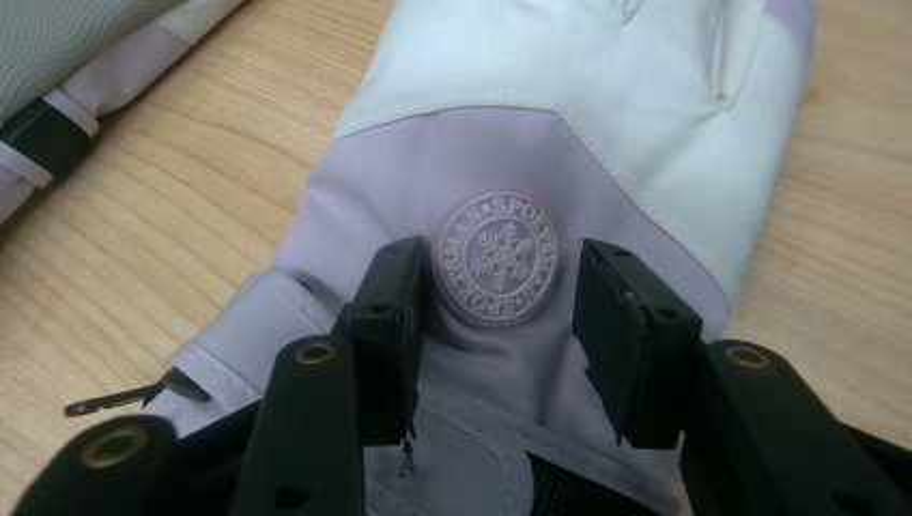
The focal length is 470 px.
Prompt: If this image were a map with north pointing up, which of the round badge or the lilac-and-white glove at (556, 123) would lie further north?
Response: the lilac-and-white glove

Prompt: If you swept your eyes up from the bottom edge of the picture, which of the round badge or the lilac-and-white glove would you come to first?
Response: the round badge

